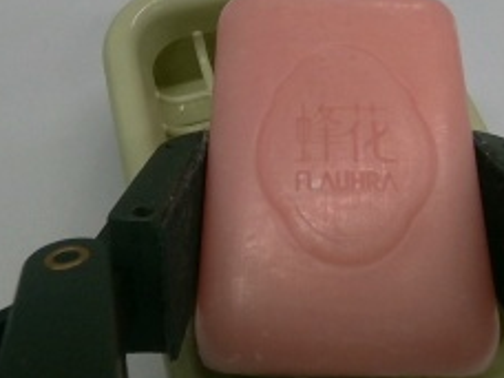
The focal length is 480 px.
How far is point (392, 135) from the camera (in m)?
0.08
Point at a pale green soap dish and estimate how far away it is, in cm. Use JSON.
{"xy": [162, 29], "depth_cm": 12.9}
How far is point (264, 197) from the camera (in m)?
0.08
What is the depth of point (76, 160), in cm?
14.1
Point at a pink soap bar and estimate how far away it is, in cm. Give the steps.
Position in the image: (345, 292)
Edge pixels: (208, 183), (476, 183)
Apparent size = 476 − 208 = 268 px
Physical size ≈ 4.6 cm
Depth = focal length × physical size / apparent size = 480 × 4.6 / 268 = 8.2 cm
